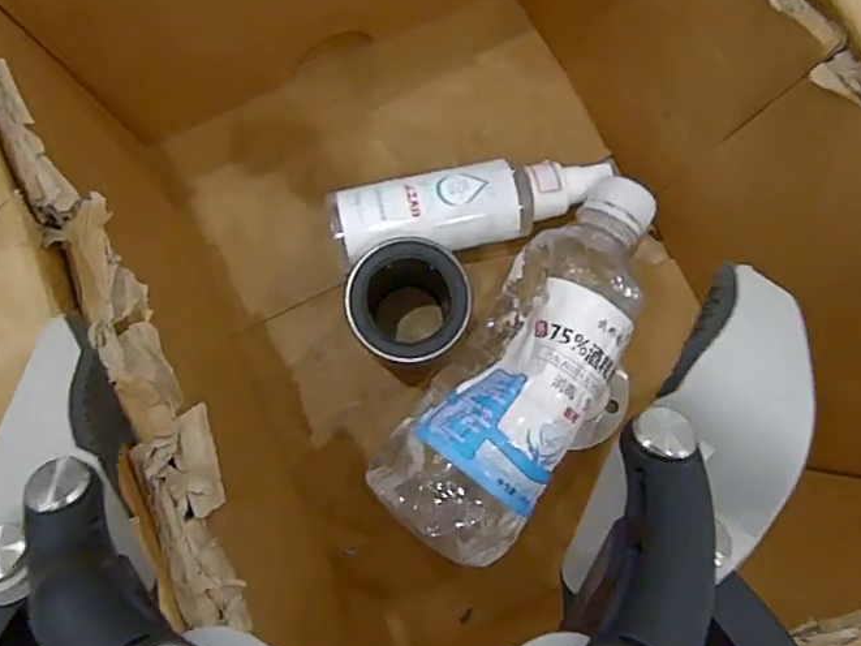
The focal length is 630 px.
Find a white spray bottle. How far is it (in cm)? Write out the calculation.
Location: (433, 202)
Edge pixels: (333, 232), (597, 183)
Size in pixels = √((597 - 333)² + (232 - 183)²) = 269 px
True size ≈ 12.8 cm
Distance from the camera = focal length × true size / size in pixels = 630 × 12.8 / 269 = 30.0 cm
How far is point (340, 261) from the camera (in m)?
0.321
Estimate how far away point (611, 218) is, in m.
0.282
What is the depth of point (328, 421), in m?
0.307
